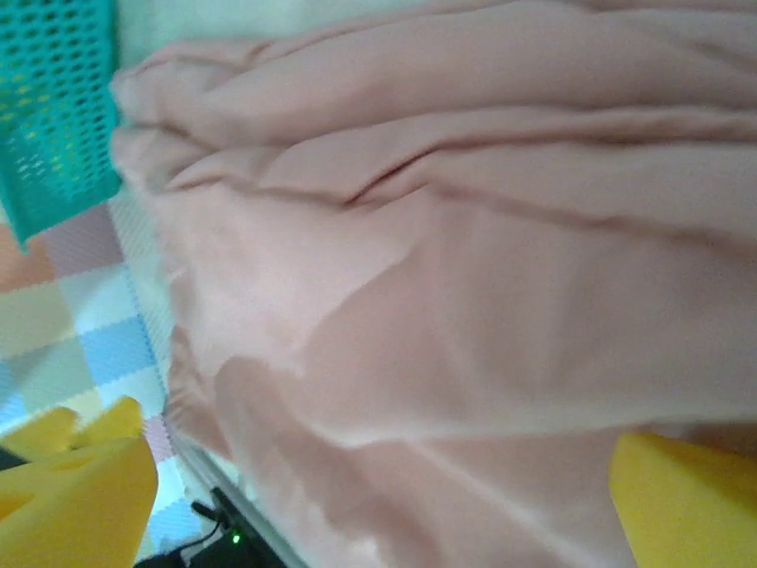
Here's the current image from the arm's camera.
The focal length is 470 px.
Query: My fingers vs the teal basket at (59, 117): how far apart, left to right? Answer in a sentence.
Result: It's 258 millimetres to the left.
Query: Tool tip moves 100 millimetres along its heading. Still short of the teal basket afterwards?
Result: Yes
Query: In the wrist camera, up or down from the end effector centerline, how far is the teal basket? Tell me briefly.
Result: Around 30 millimetres up, I think.
